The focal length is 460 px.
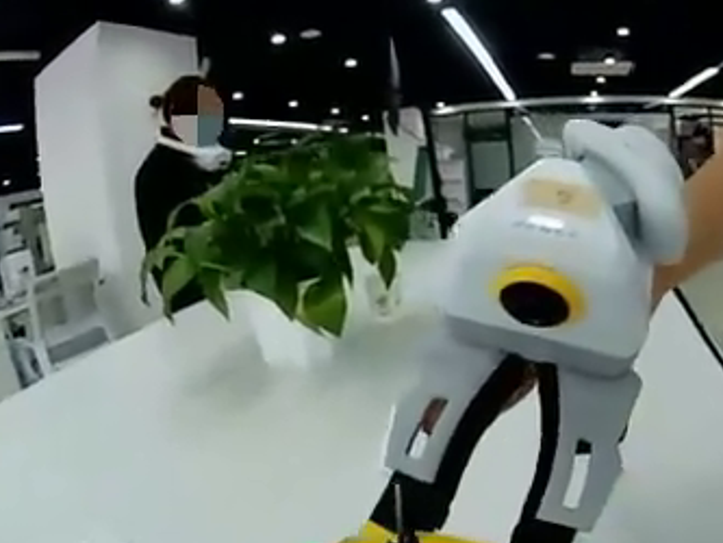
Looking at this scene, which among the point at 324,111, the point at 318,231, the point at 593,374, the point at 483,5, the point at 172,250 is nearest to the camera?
the point at 593,374

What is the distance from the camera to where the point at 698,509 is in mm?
240

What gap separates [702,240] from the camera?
199 millimetres

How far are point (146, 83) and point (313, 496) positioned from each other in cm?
350.9

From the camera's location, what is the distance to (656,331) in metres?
0.587

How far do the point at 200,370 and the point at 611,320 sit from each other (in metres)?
0.688

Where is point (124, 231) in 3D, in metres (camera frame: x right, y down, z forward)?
(-1.628, -0.315, 2.860)

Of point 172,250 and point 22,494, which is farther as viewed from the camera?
point 172,250

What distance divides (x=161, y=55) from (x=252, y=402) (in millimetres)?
3505

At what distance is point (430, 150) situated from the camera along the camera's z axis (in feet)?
6.262

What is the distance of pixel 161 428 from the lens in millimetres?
515

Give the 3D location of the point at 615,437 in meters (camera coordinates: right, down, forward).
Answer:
(0.091, 0.058, 0.139)

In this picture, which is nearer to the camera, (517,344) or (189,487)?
(517,344)

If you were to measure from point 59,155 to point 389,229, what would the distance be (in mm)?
3395

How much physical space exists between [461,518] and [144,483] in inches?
12.43

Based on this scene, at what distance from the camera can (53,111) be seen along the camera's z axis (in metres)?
2.853

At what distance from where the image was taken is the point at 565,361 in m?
0.152

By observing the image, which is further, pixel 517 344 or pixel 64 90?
pixel 64 90

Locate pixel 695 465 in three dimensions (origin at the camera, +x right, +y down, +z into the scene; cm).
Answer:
(28.5, 15.8, 28.8)

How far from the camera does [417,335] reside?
0.725 meters

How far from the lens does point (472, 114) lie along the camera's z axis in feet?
17.829

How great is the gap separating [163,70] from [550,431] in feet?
12.506

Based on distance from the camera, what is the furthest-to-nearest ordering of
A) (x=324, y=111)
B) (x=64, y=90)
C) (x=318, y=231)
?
(x=324, y=111)
(x=64, y=90)
(x=318, y=231)
